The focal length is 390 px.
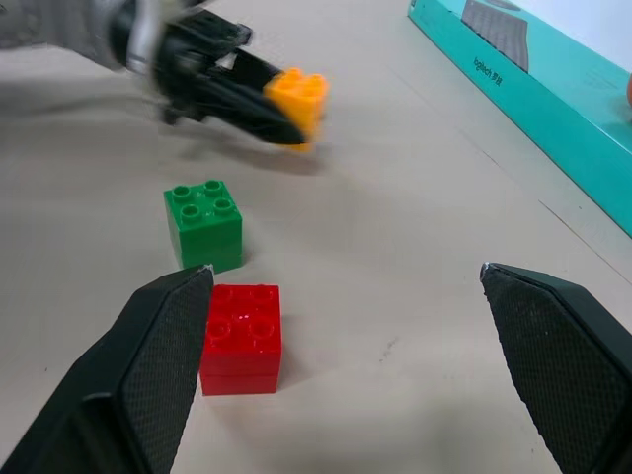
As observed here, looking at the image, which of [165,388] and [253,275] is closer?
[165,388]

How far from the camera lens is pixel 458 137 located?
35.1cm

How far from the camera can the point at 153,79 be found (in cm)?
22.6

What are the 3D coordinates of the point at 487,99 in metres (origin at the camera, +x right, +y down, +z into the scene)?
(0.189, -0.148, 0.416)

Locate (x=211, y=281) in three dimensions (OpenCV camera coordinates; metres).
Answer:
(-0.025, 0.011, 0.098)

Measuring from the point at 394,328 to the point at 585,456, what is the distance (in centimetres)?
13.1

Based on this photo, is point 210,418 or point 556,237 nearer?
point 210,418

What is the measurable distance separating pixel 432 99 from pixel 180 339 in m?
0.391

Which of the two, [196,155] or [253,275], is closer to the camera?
[253,275]

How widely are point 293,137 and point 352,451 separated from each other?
17.5 cm

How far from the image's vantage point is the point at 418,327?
0.197 metres

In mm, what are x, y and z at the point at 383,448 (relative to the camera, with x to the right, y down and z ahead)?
(28, 84, 153)

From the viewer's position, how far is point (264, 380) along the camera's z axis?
15.6 centimetres

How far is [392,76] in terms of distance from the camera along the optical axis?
0.427m

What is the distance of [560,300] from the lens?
73 millimetres

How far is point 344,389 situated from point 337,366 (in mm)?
11

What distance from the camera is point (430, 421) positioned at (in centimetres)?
16.2

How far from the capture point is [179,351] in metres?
0.076

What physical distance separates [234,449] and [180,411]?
3.40 inches

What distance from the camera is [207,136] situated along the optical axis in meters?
0.285

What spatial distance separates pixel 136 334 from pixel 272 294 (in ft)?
0.302

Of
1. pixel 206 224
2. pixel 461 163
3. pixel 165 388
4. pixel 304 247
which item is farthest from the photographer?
pixel 461 163

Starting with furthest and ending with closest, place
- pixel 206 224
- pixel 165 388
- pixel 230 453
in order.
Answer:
pixel 206 224, pixel 230 453, pixel 165 388
